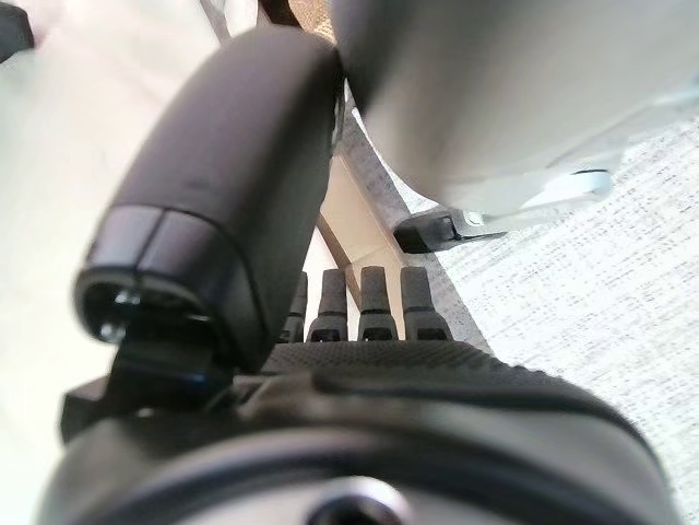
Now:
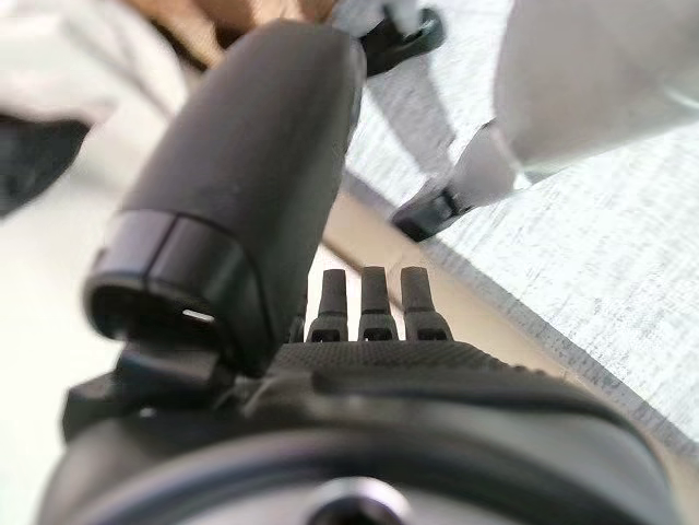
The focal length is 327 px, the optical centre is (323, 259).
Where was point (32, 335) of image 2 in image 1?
[22, 171]
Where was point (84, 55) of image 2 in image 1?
out of view
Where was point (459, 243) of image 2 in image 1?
[451, 268]
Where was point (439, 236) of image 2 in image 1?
[436, 255]
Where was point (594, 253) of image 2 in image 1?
[576, 325]
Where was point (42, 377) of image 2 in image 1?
[16, 207]
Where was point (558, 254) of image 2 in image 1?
[540, 313]
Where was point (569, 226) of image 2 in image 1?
[562, 291]
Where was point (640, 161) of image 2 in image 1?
[657, 255]
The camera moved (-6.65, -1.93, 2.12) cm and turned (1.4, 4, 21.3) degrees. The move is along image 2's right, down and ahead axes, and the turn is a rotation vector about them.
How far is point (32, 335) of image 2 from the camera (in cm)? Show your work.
Same point in image 1: (22, 171)
Lens distortion: small
Without the rotation = (22, 171) rotated by (-1.4, -4, -21.3) degrees = (-33, 301)
Parallax in x = -33 - 32 = -65 px
Pixels from centre = -33 - 323 = -356 px
Depth = (focal length · move right - pixels from centre · move ahead) / parallax = (327 · (-6.65) - (-356) · 2.12) / (-65) = (-2174.55 - (-754.72)) / (-65) = -1419.83 / (-65) = 21.8 cm
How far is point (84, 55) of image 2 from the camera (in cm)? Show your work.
Same point in image 1: out of view, so can't triangulate
Depth by eye ≈ 33.0 cm
